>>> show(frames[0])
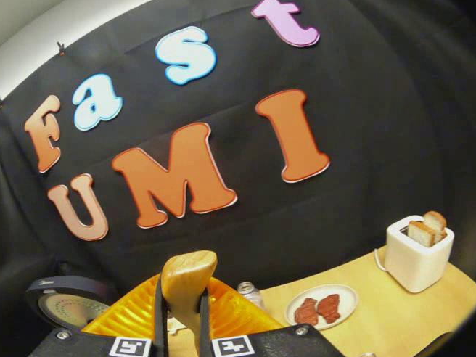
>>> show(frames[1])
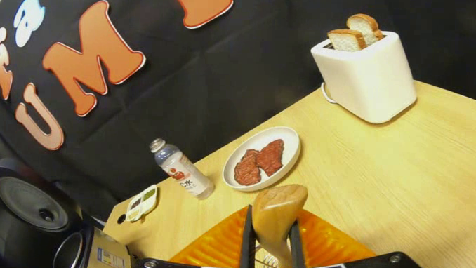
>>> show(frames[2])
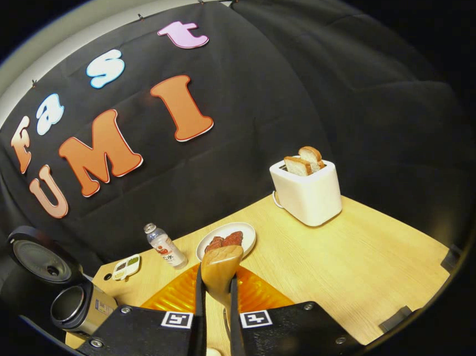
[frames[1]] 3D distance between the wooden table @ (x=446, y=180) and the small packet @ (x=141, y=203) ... 755 millimeters
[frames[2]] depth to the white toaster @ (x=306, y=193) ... 386 millimeters
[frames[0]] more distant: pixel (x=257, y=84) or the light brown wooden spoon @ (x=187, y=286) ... pixel (x=257, y=84)
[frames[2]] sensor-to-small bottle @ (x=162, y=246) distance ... 438 millimeters
